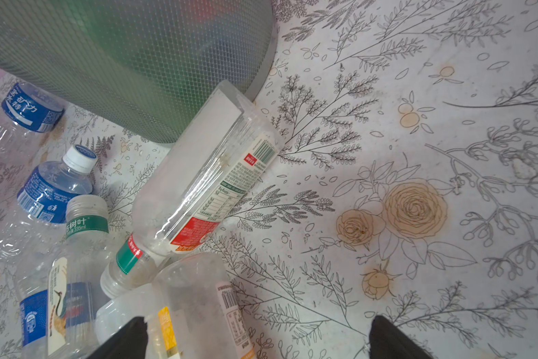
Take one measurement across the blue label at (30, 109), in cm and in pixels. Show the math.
Physical size ≈ 4.4 cm
Opposite edges: (21, 125), (36, 101)
Apparent size = sqrt((36 - 21)^2 + (125 - 101)^2) = 28 px
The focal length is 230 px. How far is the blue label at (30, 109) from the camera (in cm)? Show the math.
Depth = focal length * physical size / apparent size = 230 * 4.4 / 28 = 36.1 cm
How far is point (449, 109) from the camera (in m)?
0.17
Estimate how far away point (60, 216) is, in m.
0.29
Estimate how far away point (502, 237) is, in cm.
14.3
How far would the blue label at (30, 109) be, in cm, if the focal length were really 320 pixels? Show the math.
Depth = focal length * physical size / apparent size = 320 * 4.4 / 28 = 50.3 cm
